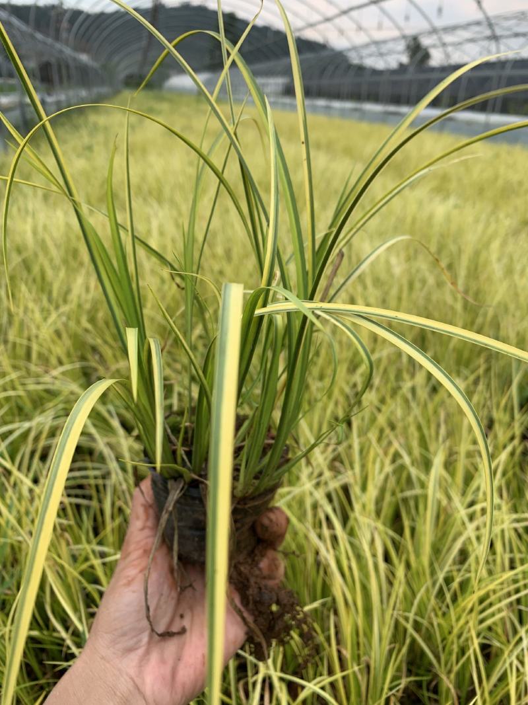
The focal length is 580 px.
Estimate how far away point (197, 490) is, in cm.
38.2
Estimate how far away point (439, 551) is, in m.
0.514
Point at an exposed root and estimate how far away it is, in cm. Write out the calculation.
Position in the image: (158, 537)
Opposite edges: (156, 634), (171, 482)
Size in pixels = √((171 - 156)² + (634 - 482)²) = 153 px
Actual size ≈ 9.5 cm
Depth = focal length · actual size / size in pixels = 580 · 9.5 / 153 = 36.0 cm
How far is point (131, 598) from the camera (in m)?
0.388
